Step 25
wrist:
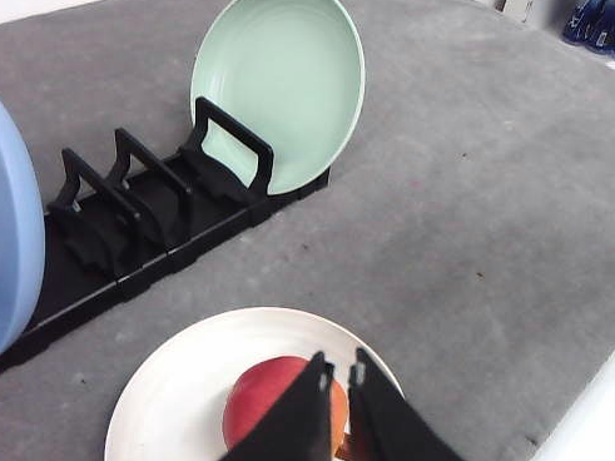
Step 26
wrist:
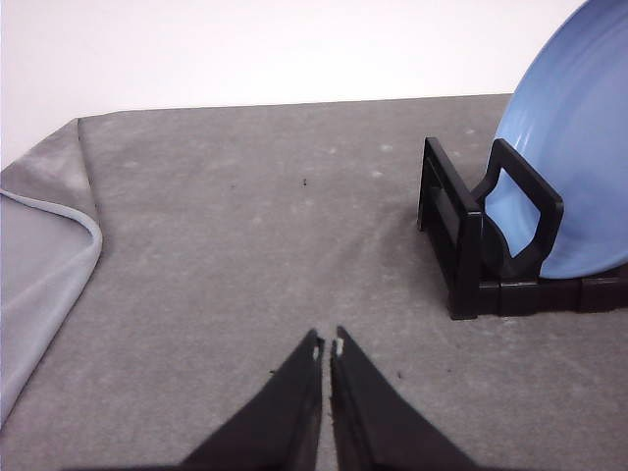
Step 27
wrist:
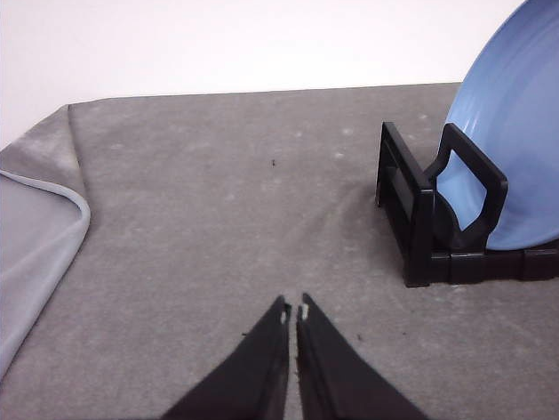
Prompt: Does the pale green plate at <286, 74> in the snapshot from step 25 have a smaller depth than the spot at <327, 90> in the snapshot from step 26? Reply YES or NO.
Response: YES.

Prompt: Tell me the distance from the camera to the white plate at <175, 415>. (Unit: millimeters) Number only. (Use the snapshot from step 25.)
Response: 406

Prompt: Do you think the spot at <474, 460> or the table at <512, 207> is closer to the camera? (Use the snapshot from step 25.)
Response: spot at <474, 460>

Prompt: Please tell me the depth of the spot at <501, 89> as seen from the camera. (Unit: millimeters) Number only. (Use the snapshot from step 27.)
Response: 342

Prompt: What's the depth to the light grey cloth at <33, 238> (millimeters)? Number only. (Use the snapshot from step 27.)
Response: 367

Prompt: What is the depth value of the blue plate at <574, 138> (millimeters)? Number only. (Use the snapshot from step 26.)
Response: 325

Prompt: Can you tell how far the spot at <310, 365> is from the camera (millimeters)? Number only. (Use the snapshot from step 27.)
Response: 87

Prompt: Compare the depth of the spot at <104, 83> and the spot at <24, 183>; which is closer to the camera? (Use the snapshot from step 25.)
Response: spot at <24, 183>

